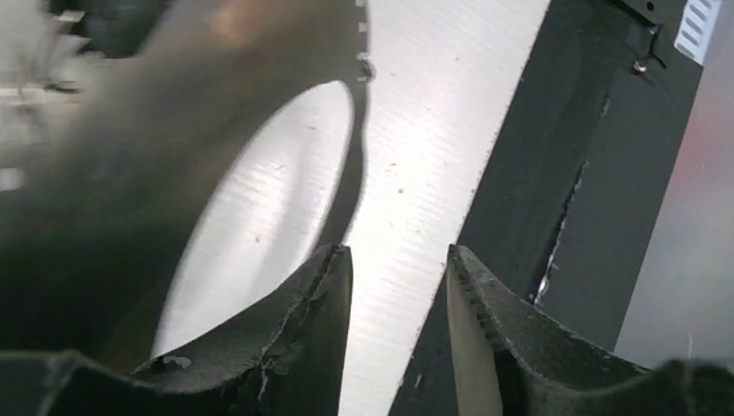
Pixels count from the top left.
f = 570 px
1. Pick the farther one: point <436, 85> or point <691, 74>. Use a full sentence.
Of point <436, 85> and point <691, 74>, the more distant from the viewpoint is point <691, 74>.
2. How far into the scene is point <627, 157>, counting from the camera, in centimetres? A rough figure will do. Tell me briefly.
The picture puts point <627, 157> at a depth of 36 centimetres.
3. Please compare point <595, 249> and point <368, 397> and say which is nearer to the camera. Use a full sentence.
In this photo, of point <595, 249> and point <368, 397>, the one closer to the camera is point <368, 397>.
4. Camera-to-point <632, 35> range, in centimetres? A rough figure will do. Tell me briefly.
The depth at point <632, 35> is 36 centimetres.
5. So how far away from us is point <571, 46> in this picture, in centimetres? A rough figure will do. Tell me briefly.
Along the camera's viewing axis, point <571, 46> is 35 centimetres out.
